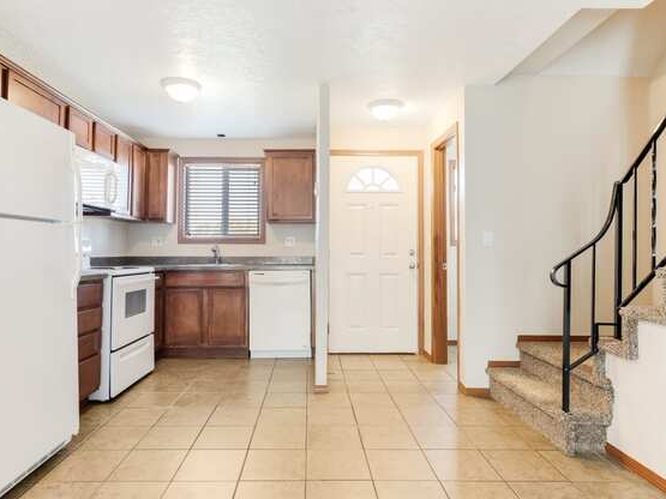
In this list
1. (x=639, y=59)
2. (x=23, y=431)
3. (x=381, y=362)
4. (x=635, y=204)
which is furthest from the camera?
(x=381, y=362)

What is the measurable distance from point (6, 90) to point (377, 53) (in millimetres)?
2301

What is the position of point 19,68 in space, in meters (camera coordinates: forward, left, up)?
(2.69, 1.97, 1.14)

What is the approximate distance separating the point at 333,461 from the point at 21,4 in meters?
2.93

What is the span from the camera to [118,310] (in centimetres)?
321

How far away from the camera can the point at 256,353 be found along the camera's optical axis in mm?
4469

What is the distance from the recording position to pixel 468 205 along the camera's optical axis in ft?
11.0

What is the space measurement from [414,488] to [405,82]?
2732mm

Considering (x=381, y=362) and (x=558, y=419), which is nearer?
(x=558, y=419)

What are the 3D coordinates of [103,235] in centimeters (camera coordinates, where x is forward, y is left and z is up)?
(442, 236, 14)

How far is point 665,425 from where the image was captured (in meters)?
2.06

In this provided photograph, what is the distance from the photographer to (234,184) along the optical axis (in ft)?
16.7

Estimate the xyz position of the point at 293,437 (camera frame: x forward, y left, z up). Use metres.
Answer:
(2.56, 0.23, -1.10)

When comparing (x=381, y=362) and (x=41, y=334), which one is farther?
(x=381, y=362)

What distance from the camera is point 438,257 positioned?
4.40 metres

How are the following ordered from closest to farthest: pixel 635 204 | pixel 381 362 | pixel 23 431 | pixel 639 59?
1. pixel 23 431
2. pixel 635 204
3. pixel 639 59
4. pixel 381 362

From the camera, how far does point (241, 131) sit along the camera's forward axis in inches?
187

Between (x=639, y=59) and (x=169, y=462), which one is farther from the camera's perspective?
(x=639, y=59)

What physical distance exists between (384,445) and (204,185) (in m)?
3.68

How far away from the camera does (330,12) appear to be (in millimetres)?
2374

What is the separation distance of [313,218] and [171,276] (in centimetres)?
160

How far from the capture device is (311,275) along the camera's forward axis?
14.9 ft

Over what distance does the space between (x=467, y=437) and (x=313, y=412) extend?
1.00 metres
